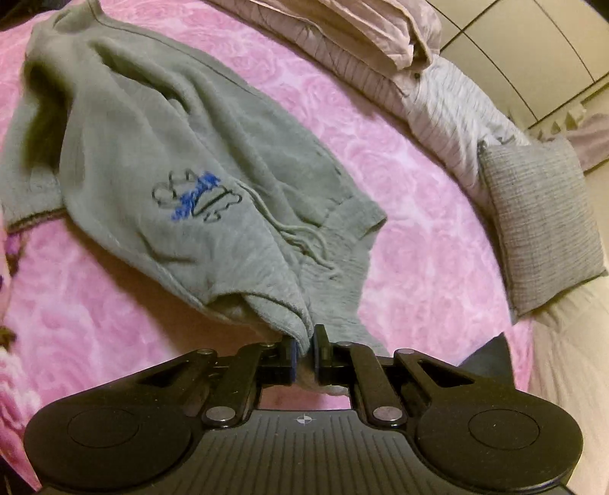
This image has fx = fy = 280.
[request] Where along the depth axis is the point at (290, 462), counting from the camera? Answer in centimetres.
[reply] 4.4
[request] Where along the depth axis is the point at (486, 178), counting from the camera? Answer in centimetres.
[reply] 49.0
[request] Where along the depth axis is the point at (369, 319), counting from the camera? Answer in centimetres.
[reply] 29.8
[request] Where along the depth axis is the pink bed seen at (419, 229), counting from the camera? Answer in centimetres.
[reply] 40.7
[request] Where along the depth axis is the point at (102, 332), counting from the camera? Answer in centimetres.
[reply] 17.5
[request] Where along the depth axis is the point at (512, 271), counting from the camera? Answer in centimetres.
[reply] 48.0
